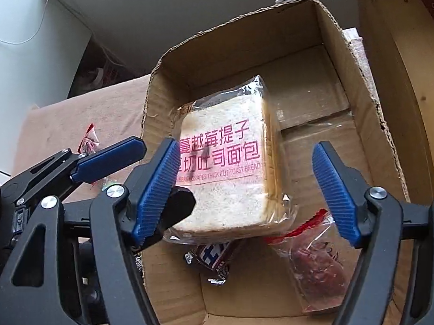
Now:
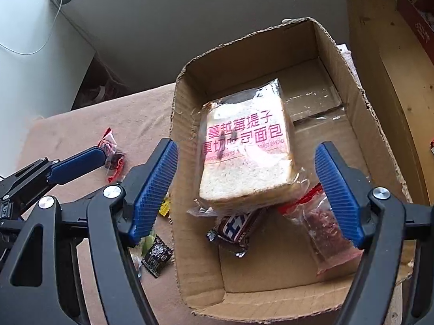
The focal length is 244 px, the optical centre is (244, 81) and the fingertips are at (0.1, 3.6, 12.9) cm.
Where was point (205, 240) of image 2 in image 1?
[183, 263]
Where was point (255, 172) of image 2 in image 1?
[226, 202]
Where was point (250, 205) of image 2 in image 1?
[225, 237]
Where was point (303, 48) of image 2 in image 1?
[303, 33]
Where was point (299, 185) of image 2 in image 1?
[278, 224]
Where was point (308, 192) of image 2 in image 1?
[297, 227]
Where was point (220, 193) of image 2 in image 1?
[189, 224]
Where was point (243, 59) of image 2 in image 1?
[230, 47]
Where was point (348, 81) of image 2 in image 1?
[359, 84]
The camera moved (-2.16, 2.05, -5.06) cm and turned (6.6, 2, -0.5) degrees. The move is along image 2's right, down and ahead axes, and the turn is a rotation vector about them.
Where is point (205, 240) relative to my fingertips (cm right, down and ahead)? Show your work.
Match in image 1: (183, 263)
Lens distortion: too large to triangulate
Estimated depth ~ 18.6 cm
Right of the camera ~ -3.5 cm
Down from the camera ~ 14.6 cm
Offset = (right, down, depth) - fingertips = (-3.5, 14.6, 18.6) - (0.1, 3.6, 12.9) = (-3.6, 11.0, 5.7) cm
Between the fingers? no
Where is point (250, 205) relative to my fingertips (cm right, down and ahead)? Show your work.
Match in image 1: (225, 237)
Lens distortion: too large to triangulate
Estimated depth ~ 17.6 cm
Right of the camera ~ 0.6 cm
Down from the camera ~ 9.9 cm
Offset = (right, down, depth) - fingertips = (0.6, 9.9, 17.6) - (0.1, 3.6, 12.9) = (0.5, 6.3, 4.7) cm
Between the fingers? no
